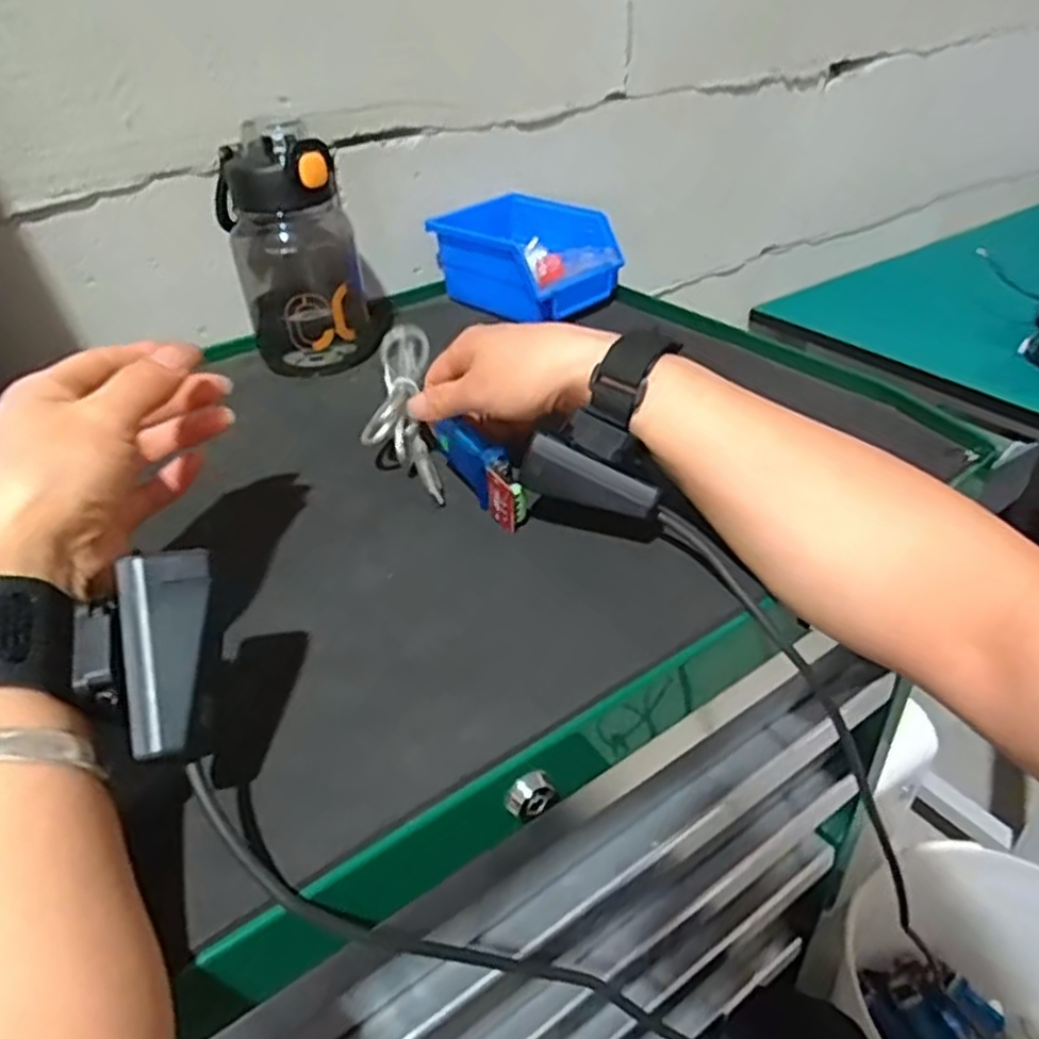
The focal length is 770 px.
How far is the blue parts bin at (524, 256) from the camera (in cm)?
66.7
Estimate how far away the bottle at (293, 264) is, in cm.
58.0
